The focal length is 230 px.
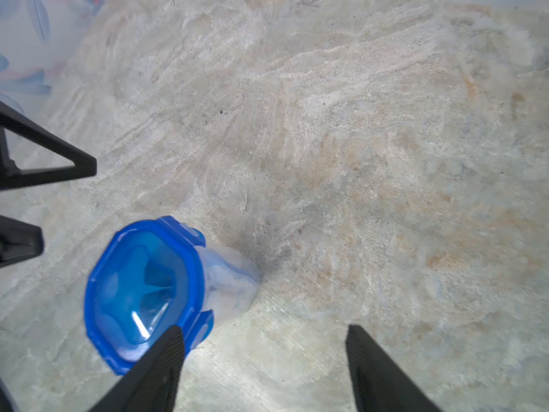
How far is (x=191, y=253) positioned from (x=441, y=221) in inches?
9.77

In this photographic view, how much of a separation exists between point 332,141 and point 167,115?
26.3cm

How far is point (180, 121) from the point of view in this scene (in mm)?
360

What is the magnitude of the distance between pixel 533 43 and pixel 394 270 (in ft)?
0.937

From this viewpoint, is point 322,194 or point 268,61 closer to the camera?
point 322,194

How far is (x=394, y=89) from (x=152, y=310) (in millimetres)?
334

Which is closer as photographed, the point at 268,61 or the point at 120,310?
the point at 120,310

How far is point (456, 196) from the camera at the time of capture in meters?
0.248

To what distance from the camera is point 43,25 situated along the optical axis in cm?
47.5

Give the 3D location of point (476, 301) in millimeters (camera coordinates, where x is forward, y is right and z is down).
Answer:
(223, 191, 84)

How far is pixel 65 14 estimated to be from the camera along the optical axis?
497 mm

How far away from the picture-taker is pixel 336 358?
0.237m

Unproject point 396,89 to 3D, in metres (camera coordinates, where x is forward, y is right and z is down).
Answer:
(0.290, 0.152, -0.135)

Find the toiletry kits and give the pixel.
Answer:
(227, 285)

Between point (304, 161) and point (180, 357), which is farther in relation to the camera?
point (304, 161)

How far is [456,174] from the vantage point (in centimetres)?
25.3

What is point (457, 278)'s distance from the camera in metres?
0.231

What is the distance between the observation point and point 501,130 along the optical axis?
0.831ft
